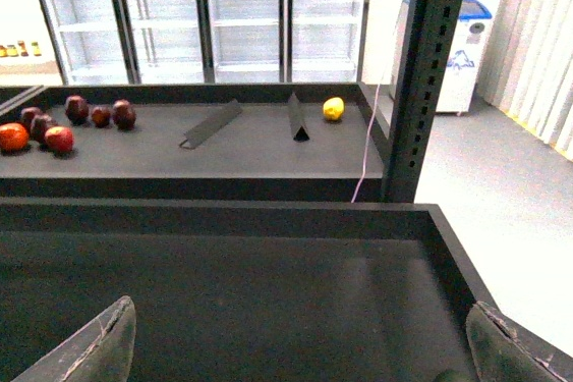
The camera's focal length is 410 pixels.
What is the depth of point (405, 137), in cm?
73.7
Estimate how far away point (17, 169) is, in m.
1.09
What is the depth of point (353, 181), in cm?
87.4
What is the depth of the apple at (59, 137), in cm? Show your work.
Real size ≈ 7.8 cm
Edge pixels: (59, 126), (59, 153)
Size in the image = 153 − 126 = 27 px
Distance = focal length × real size ÷ size in the image = 410 × 7.8 ÷ 27 = 118.4 cm
